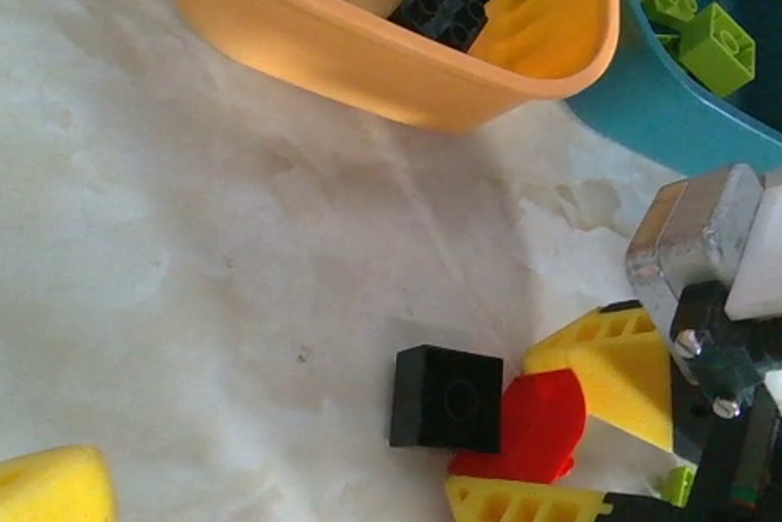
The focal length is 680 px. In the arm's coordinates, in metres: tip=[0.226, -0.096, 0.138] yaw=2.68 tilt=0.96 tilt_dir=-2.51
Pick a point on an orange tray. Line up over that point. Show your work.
Orange tray: pixel (335, 28)
Spot straight below the gripper: (207, 485)
Error right in the picture ≈ 0.006 m
Error up in the picture ≈ 0.123 m
Picture right, in the arm's axes = (cos(yaw), sin(yaw)) = (cos(2.68), sin(2.68)) = (-0.895, 0.445)
Picture up, in the arm's axes = (-sin(yaw), cos(yaw)) = (-0.445, -0.895)
Move = error right · picture right + error up · picture up = 0.006 · (-0.895, 0.445) + 0.123 · (-0.445, -0.895) = (-0.060, -0.107) m
Goal = tip + move = (0.226, -0.096) + (-0.060, -0.107) = (0.166, -0.203) m
Distance to move = √((-0.060)² + (-0.107)²) = 0.123 m
Lined up already (within 0.02 m)? 0.123 ≥ 0.02, so no
